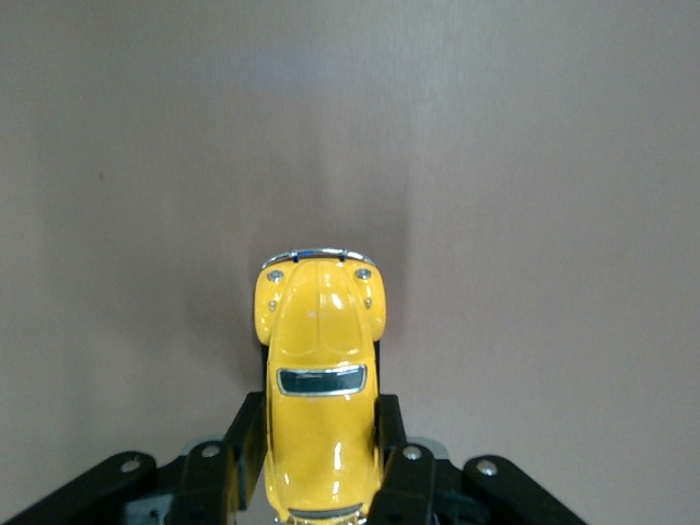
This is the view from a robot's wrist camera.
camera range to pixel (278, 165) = 0.15 m.
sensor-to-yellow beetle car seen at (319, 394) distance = 0.13 m.
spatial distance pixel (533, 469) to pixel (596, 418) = 0.03 m.
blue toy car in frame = N.
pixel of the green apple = Green apple not visible.
